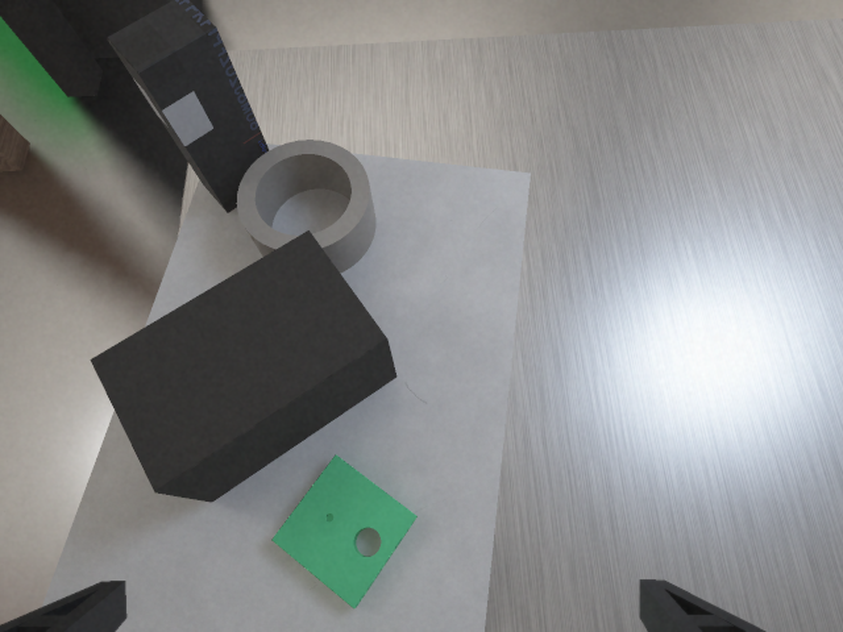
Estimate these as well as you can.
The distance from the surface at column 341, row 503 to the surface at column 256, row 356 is 12 centimeters.
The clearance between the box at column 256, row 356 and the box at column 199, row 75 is 11 centimeters.
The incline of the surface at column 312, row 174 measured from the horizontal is 90°.
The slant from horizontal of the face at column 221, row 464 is 90°.
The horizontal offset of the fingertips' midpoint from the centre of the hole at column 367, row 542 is 4 centimeters.
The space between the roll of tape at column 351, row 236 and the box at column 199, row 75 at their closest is 1 centimeter.
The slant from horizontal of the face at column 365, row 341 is 1°.
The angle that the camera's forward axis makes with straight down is 22°.
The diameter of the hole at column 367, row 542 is 2 centimeters.
